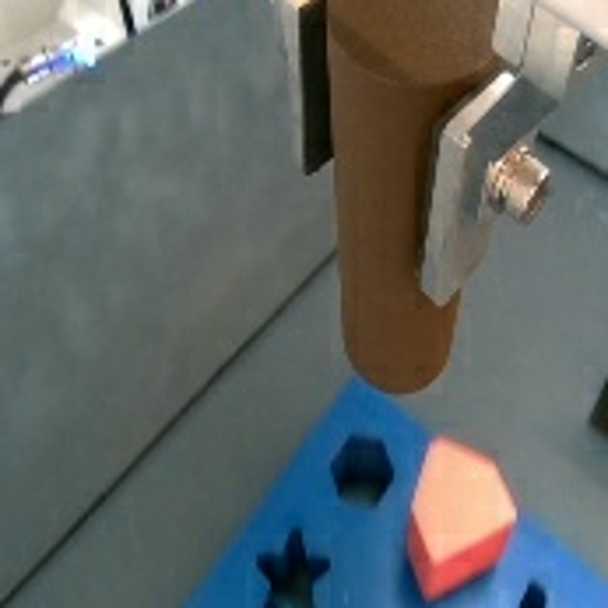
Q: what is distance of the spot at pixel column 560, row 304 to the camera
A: About 19.3 inches from the camera.
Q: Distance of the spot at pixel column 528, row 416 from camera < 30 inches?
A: yes
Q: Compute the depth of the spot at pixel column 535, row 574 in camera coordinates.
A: I'd estimate 12.7 inches.
